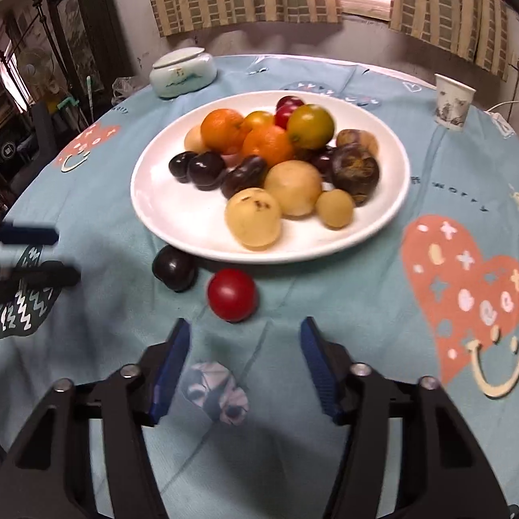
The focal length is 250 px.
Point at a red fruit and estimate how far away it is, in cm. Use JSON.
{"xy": [232, 294], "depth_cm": 14.0}
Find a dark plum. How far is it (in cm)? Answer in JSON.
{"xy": [174, 268], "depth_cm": 15.9}
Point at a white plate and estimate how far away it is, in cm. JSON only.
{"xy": [178, 216], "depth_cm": 19.8}
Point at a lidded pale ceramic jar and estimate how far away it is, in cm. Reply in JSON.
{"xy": [184, 72], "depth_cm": 33.6}
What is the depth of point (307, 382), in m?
0.128
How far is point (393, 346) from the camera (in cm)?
12.7
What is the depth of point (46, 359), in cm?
15.0
